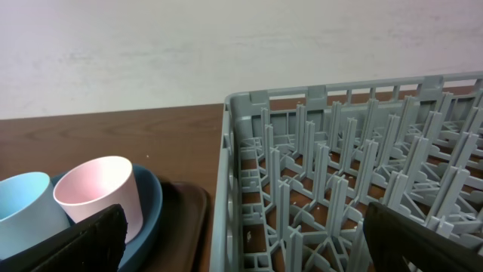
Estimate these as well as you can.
You're trying to reach the light-blue cup at (32, 214). Move left or right?

left

What vertical offset, in the gripper frame, lies between the plate at (138, 246) and the gripper's approach axis?

11.9 centimetres down

Do you need to move left to be aligned with the plate at (138, 246)? Reply YES or NO.

YES

Robot self-check: advance 6 centimetres in gripper direction; still short of the plate at (138, 246)? Reply YES or NO.

YES

what's the forward distance to the light-blue cup at (32, 214) from the fingertips along the approach axis

10.4 centimetres

